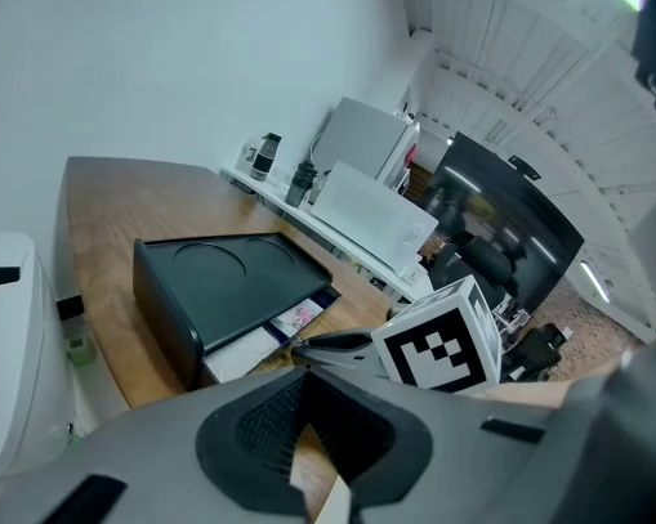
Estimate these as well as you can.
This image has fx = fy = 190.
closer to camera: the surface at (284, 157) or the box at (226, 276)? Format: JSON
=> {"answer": "box at (226, 276)"}
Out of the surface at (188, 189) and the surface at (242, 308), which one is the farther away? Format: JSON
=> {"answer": "surface at (188, 189)"}
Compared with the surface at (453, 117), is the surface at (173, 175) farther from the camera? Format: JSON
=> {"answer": false}
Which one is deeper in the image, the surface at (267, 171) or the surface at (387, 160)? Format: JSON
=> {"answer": "surface at (387, 160)"}
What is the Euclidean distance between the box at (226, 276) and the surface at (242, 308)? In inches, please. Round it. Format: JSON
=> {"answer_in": 2}
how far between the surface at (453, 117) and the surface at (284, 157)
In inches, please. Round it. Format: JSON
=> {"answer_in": 128}
